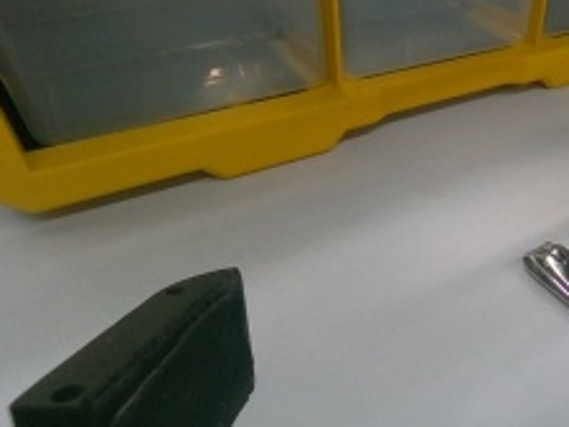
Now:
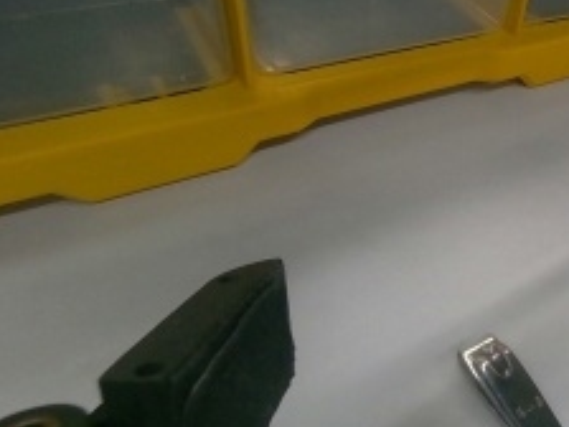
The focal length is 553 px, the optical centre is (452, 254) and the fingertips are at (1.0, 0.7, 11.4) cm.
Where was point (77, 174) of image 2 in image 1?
[220, 152]
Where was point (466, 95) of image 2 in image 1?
[500, 97]
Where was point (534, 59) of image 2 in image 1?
[554, 64]
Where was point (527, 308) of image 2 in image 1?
out of view
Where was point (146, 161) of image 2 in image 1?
[264, 144]
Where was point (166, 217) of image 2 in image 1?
[282, 186]
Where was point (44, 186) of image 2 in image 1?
[196, 162]
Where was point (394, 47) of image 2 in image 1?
[443, 57]
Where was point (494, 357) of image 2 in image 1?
[554, 252]
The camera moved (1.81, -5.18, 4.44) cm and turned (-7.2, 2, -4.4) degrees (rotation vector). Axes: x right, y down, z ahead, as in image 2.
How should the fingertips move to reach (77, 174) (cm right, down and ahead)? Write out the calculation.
Match in image 1: (220, 152)
Lens distortion: small
With the camera's turn undone = (220, 152) rotated by (7.2, -2, 4.4) degrees = (200, 56)
Parallax in x = 200 - 77 = 123 px
Pixels from centre = 200 - 452 = -252 px
Depth = (focal length × move right - pixels from centre × move ahead) / parallax = (553 × 1.81 - (-252) × 4.44) / 123 = (1000.93 - (-1118.88)) / 123 = 2119.81 / 123 = 17.2 cm
Right of the camera = (x - centre x) × depth / focal length = (77 - 452) × 17.2 / 553 = -11.7 cm
Down from the camera = (y - centre y) × depth / focal length = (174 - 254) × 17.2 / 553 = -2.5 cm
From the fingertips = (right, down, depth) - fingertips = (-11.7, -2.5, 17.2) - (1.0, 0.7, 11.4) = (-12.7, -3.2, 5.8) cm
Would closing now pinch that exact spot? no
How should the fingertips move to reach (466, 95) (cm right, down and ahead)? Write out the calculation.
Match in image 1: (500, 97)
Lens distortion: small
With the camera's turn undone = (500, 97) rotated by (7.2, -2, 4.4) degrees = (497, 23)
Parallax in y = 23 - 95 = -72 px
Pixels from centre = 23 - 254 = -231 px
Depth = (focal length × move down - pixels from centre × move ahead) / parallax = (553 × (-5.18) - (-231) × 4.44) / (-72) = (-2864.54 - (-1025.64)) / (-72) = -1838.9 / (-72) = 25.5 cm
Right of the camera = (x - centre x) × depth / focal length = (466 - 452) × 25.5 / 553 = 0.6 cm
Down from the camera = (y - centre y) × depth / focal length = (95 - 254) × 25.5 / 553 = -7.3 cm
From the fingertips = (right, down, depth) - fingertips = (0.6, -7.3, 25.5) - (1.0, 0.7, 11.4) = (-0.4, -8.0, 14.1) cm
Would closing now pinch that exact spot? no
